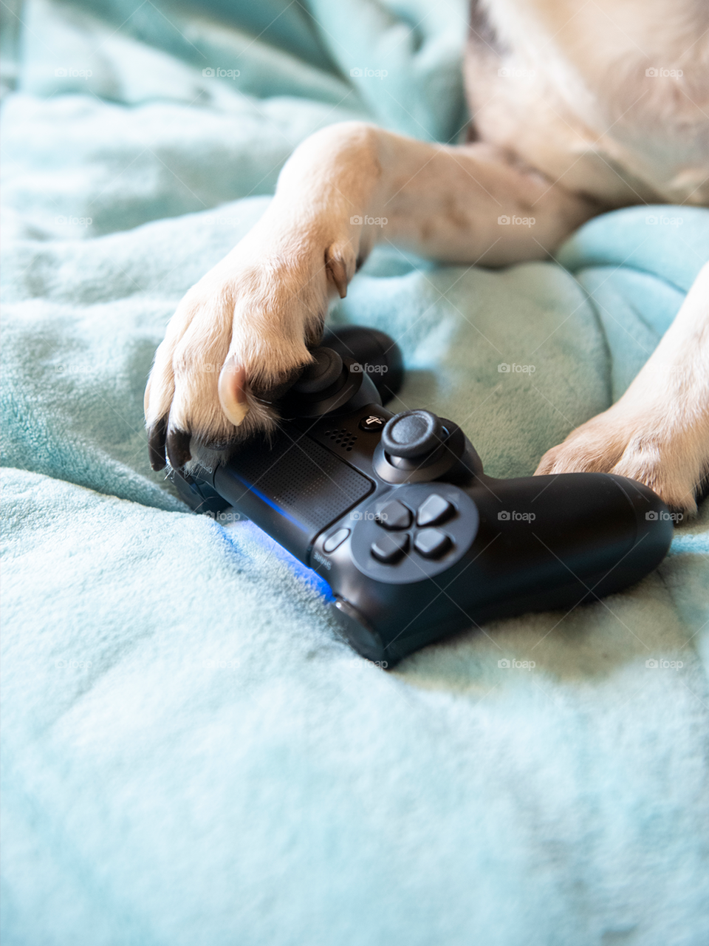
* **the game controller seen at x=424, y=512 depth from viewpoint:** 26cm
